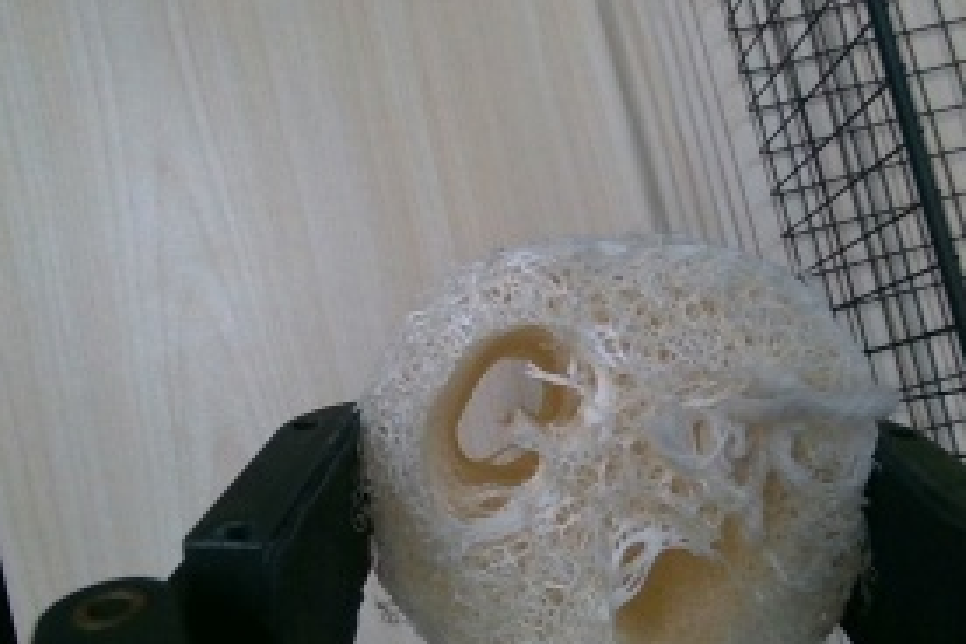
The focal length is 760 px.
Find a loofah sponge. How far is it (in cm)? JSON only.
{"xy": [624, 404], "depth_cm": 8.2}
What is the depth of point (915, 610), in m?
0.077
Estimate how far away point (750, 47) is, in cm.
23.0
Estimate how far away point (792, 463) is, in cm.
8.4
